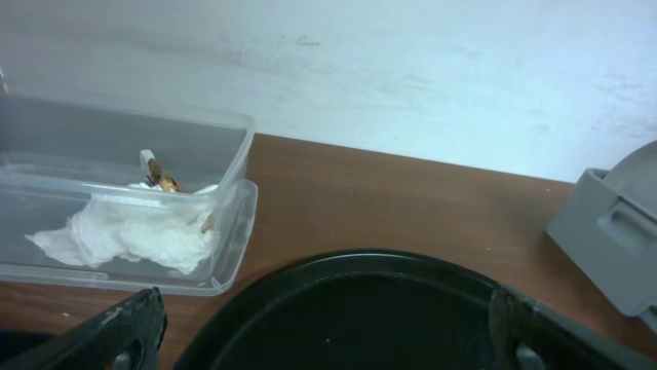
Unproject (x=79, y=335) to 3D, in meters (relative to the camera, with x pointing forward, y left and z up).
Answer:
(0.066, 0.050, -0.030)

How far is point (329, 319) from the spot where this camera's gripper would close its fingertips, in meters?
0.210

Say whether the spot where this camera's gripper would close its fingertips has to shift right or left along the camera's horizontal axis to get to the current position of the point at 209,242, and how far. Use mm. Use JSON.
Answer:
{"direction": "left", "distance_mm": 104}

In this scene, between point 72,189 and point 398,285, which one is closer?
point 72,189

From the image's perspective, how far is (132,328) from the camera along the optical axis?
0.262 feet

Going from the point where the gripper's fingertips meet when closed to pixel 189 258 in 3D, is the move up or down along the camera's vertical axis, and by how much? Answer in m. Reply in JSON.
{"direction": "down", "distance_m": 0.029}

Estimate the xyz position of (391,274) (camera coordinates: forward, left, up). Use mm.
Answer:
(346, -64, -92)

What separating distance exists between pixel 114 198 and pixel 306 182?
26.2 centimetres

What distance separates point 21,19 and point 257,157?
443mm

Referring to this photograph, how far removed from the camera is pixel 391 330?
0.290 m

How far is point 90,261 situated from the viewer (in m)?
0.278

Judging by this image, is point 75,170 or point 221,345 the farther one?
point 75,170

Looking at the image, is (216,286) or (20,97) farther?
(20,97)

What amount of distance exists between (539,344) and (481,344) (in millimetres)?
259

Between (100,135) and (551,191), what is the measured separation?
72.3 centimetres

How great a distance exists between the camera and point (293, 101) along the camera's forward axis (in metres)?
0.595

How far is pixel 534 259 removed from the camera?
1.376 feet

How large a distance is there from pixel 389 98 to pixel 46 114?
1.601 ft

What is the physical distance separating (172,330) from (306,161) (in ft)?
1.104

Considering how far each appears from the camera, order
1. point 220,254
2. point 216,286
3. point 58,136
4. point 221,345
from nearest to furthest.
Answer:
point 221,345, point 216,286, point 220,254, point 58,136

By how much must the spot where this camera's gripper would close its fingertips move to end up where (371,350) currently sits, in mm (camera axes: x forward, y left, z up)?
(174, -34, -100)

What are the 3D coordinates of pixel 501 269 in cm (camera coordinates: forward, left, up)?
(39.2, -20.3, -9.9)

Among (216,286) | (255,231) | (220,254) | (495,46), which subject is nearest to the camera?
(216,286)

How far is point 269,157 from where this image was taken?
0.536 metres

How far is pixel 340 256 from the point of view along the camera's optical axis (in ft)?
1.098

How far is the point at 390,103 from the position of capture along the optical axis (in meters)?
0.594

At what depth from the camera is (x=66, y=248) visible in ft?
0.925
